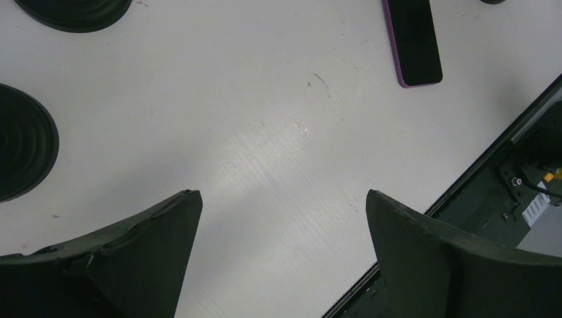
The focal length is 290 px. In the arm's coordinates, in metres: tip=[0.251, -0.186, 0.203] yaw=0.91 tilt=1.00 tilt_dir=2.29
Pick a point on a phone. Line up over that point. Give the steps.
Phone: pixel (408, 12)
Going straight down, the gripper lands at: (237, 193)
Error right in the image ~ 0.230 m
Error up in the image ~ 0.248 m
Image right, in the arm's axes = (cos(yaw), sin(yaw)) = (cos(0.91), sin(0.91)) = (0.614, 0.790)
Image up, in the arm's axes = (-sin(yaw), cos(yaw)) = (-0.790, 0.614)
Move = error right * image right + error up * image up = 0.230 * (0.614, 0.790) + 0.248 * (-0.790, 0.614) = (-0.055, 0.334) m
New position = tip + move = (0.251, -0.186) + (-0.055, 0.334) = (0.196, 0.148) m
Length of the move = sqrt((-0.055)**2 + 0.334**2) = 0.338 m
Lined up before the move (within 0.02 m)? 0.338 >= 0.02, so no
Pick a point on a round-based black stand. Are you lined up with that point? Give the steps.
Round-based black stand: pixel (28, 128)
Going straight down, the gripper lands at: (237, 193)
Error right in the image ~ -0.199 m
Error up in the image ~ 0.061 m
Image right, in the arm's axes = (cos(yaw), sin(yaw)) = (cos(0.91), sin(0.91)) = (0.614, 0.790)
Image up, in the arm's axes = (-sin(yaw), cos(yaw)) = (-0.790, 0.614)
Move = error right * image right + error up * image up = -0.199 * (0.614, 0.790) + 0.061 * (-0.790, 0.614) = (-0.170, -0.120) m
New position = tip + move = (0.251, -0.186) + (-0.170, -0.120) = (0.081, -0.306) m
Length of the move = sqrt((-0.170)**2 + (-0.120)**2) = 0.208 m
Lined up (within 0.02 m)? 0.208 >= 0.02, so no
